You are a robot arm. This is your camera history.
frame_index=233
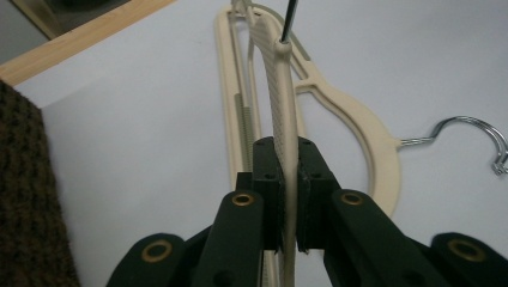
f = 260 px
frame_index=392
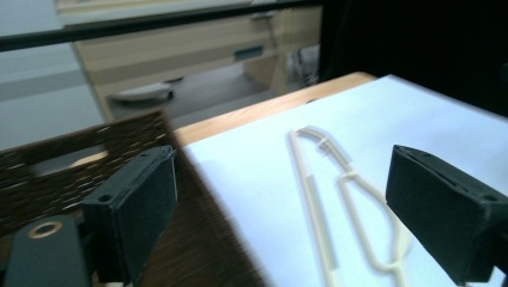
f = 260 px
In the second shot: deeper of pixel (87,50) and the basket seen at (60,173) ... Pixel (87,50)
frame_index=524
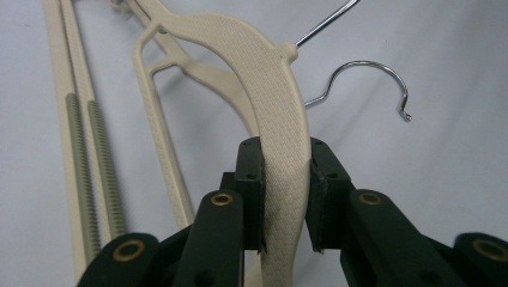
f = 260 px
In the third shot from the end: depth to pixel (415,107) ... 223 mm
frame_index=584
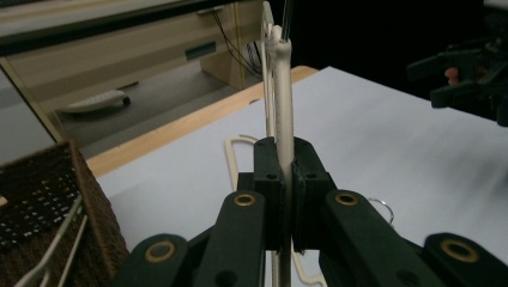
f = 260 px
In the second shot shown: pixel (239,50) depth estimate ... 1625 mm
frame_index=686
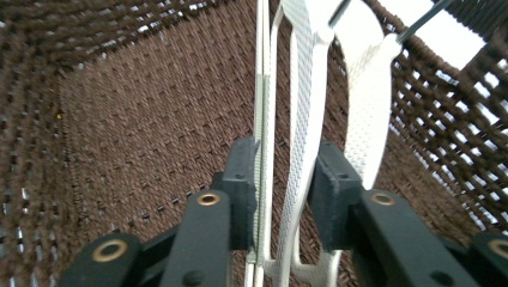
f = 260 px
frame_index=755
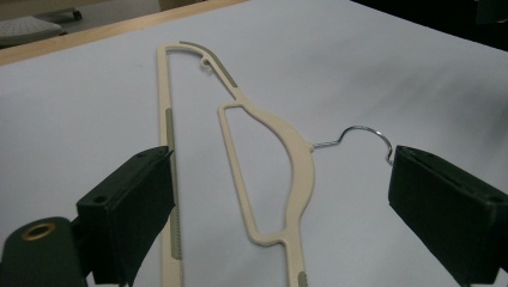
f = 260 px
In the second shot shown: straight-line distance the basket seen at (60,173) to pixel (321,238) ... 353 mm
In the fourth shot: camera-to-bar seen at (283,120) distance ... 85 mm
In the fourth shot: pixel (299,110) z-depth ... 574 mm
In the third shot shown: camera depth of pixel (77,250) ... 135 mm
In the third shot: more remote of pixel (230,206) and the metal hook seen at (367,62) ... The metal hook seen at (367,62)
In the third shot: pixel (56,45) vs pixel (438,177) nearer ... Pixel (438,177)
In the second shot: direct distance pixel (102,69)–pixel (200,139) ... 1052 mm
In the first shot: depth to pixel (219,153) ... 226 mm
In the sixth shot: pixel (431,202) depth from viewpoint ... 75 mm
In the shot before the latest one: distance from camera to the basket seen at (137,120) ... 232 mm
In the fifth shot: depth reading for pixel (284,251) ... 90 mm
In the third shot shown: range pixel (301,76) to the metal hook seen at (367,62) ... 44 mm
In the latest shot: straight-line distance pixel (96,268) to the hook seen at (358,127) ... 251 mm
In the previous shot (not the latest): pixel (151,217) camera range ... 197 mm
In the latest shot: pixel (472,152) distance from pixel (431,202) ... 234 mm
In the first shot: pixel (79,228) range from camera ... 209 mm
